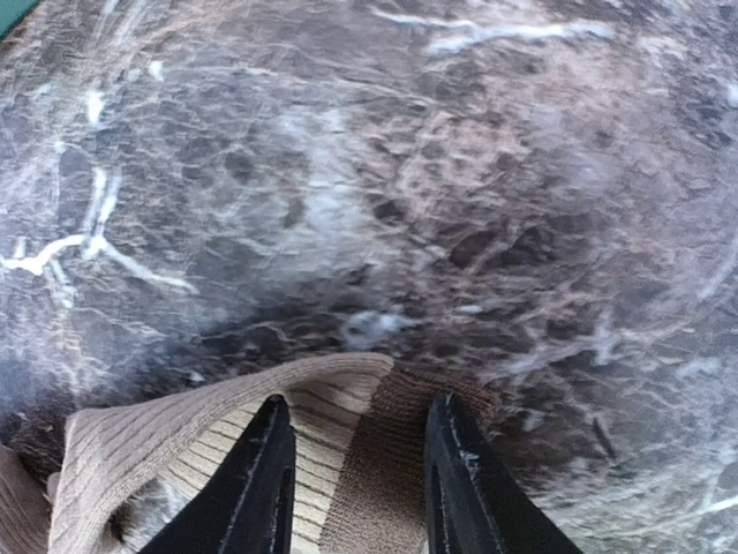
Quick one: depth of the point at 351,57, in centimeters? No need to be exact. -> 9
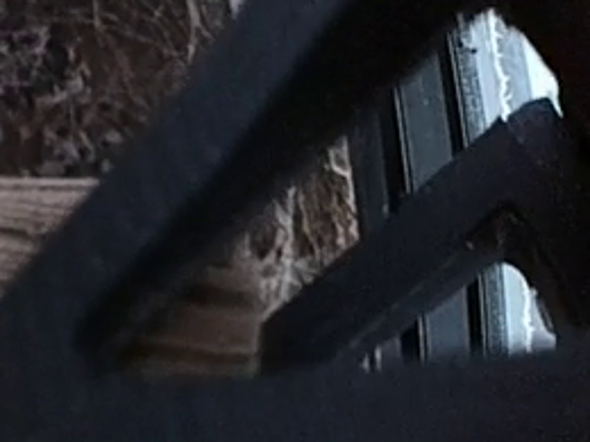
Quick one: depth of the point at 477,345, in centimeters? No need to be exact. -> 18
